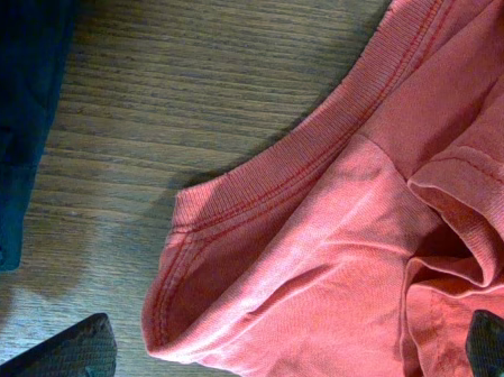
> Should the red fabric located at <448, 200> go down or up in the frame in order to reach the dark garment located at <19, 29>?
up
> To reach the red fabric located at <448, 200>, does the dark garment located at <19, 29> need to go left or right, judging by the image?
right
